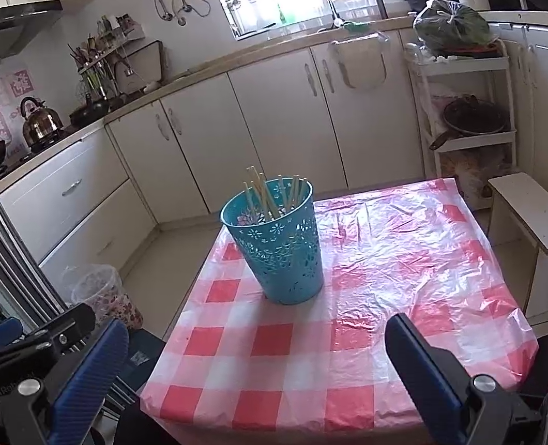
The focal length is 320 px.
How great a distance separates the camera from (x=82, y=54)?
1.65m

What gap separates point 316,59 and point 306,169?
509 millimetres

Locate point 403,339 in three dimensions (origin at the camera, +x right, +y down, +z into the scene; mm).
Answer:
(48, 42, 103)

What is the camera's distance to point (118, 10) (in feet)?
5.13

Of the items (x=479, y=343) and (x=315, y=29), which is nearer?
(x=479, y=343)

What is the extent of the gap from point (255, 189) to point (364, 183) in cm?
105.1

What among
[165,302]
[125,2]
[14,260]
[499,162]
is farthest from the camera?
[125,2]

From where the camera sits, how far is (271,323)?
1.507 feet

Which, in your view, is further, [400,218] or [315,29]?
[315,29]

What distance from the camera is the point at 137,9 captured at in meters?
1.56

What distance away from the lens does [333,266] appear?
529 mm

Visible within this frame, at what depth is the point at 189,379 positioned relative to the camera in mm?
398

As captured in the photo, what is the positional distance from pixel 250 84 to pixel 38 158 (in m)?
0.98

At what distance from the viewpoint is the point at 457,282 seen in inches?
15.69

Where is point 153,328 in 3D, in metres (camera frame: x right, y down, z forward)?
(-0.487, 0.432, 1.173)

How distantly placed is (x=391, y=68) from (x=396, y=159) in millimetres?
412

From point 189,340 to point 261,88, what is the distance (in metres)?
1.12

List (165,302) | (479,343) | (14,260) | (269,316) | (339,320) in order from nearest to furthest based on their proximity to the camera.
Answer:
(479,343), (339,320), (269,316), (14,260), (165,302)

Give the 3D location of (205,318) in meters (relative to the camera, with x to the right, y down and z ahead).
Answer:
(-0.113, 0.160, 0.505)

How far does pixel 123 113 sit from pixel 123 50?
0.65m

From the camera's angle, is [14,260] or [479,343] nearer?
[479,343]

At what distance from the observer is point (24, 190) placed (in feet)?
3.26

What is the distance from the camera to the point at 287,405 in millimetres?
331
